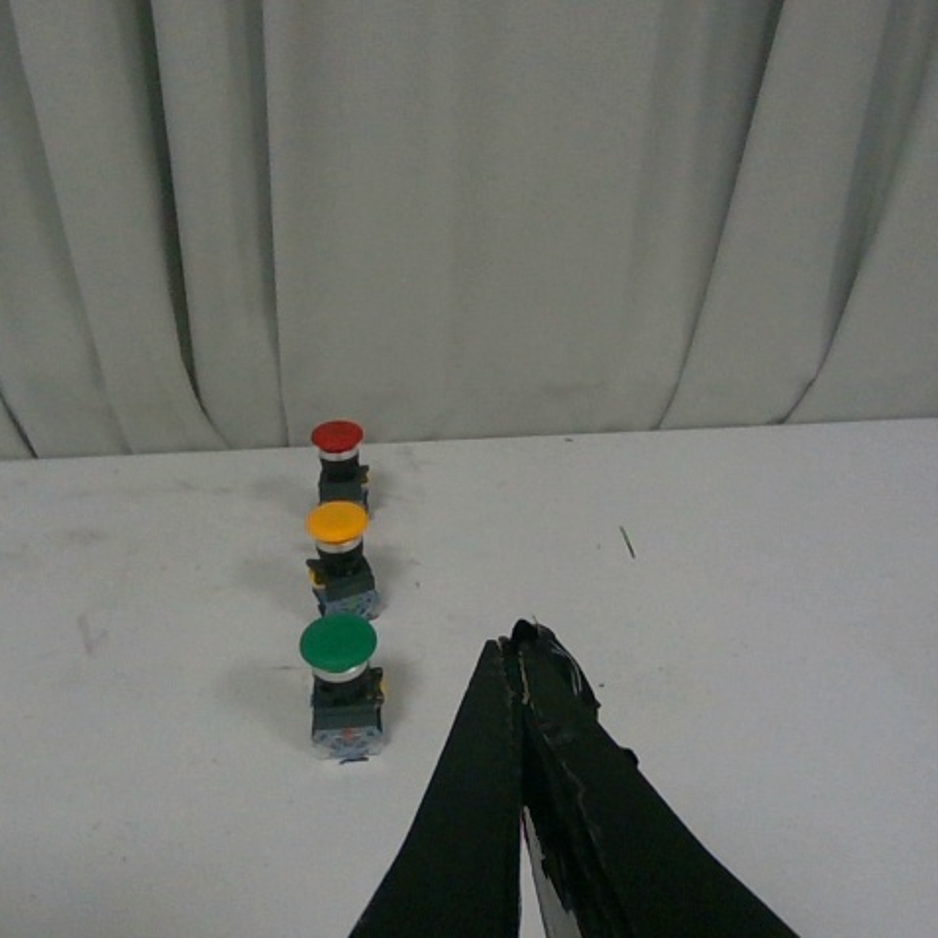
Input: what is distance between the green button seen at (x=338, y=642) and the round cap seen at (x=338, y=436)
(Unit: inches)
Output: Approximately 8.4 in.
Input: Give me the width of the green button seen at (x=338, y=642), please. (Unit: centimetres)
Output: Approximately 3.6 cm.
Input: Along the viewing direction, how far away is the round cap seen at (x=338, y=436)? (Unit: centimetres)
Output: Approximately 56.3 cm.
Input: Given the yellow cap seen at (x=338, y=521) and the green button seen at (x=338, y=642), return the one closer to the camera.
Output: The green button.
